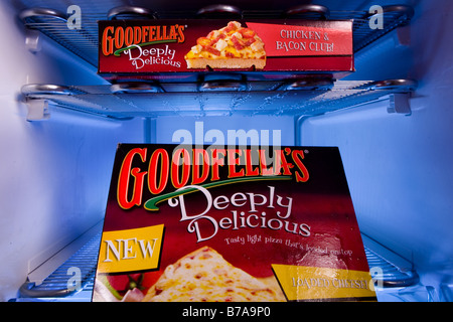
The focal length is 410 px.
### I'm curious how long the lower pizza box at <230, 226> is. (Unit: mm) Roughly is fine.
241 mm

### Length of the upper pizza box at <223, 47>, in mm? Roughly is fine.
265 mm

